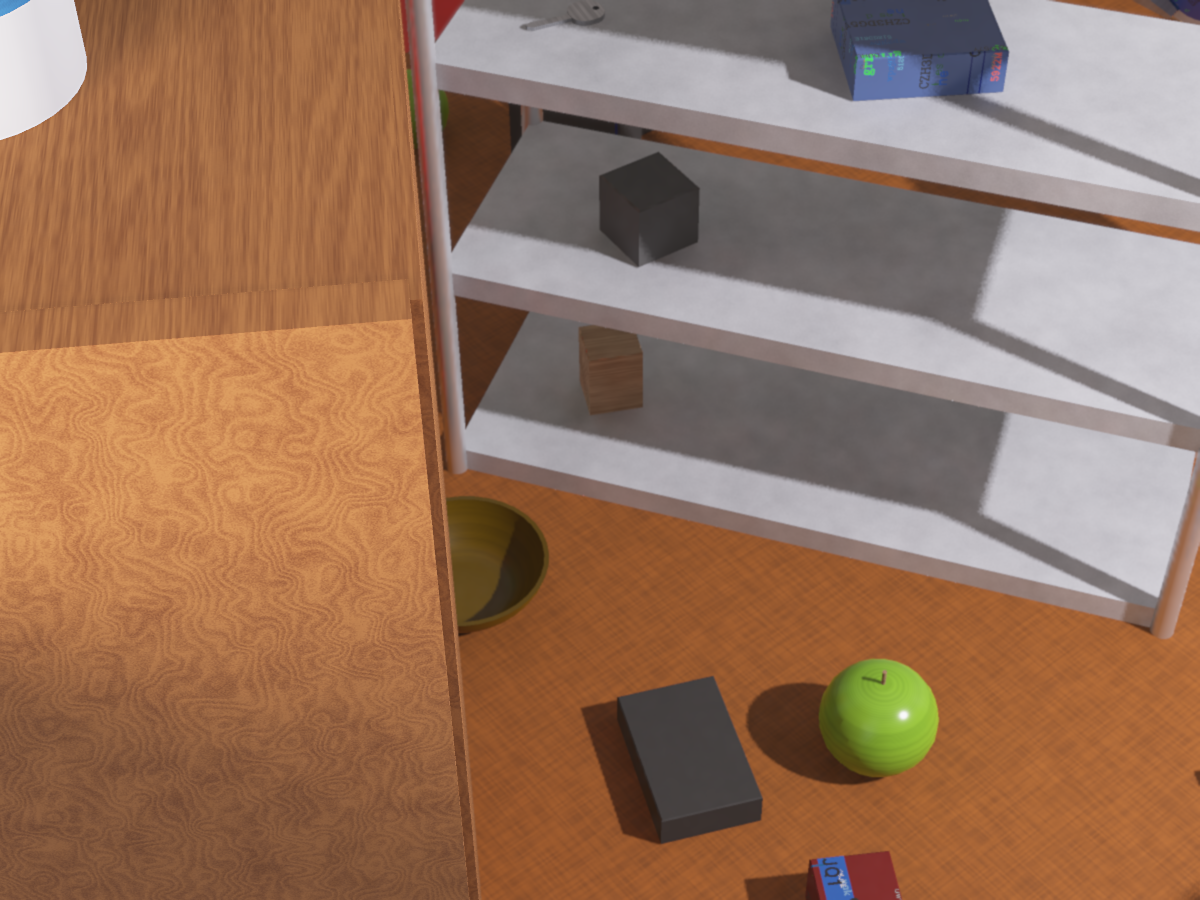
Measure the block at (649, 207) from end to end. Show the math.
Actual size ≈ 5.9 cm
Edges: (631, 163), (668, 254)
Apparent size = √((668 - 631)² + (254 - 163)²) = 98 px
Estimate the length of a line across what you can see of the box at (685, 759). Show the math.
Actual size ≈ 6.3 cm
Edges: (637, 777), (739, 741)
Apparent size = √((739 - 637)² + (777 - 741)²) = 108 px
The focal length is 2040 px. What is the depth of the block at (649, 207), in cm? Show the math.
Depth = focal length × actual size / apparent size = 2040 × 5.9 / 98 = 122.8 cm
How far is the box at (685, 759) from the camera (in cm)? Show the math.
Depth = focal length × actual size / apparent size = 2040 × 6.3 / 108 = 119.0 cm
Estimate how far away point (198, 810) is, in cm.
70.2
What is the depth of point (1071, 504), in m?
1.304
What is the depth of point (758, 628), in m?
1.256
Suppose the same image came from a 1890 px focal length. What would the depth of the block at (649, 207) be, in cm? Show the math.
Depth = focal length × actual size / apparent size = 1890 × 5.9 / 98 = 113.8 cm
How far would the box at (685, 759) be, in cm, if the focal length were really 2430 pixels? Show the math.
Depth = focal length × actual size / apparent size = 2430 × 6.3 / 108 = 141.8 cm
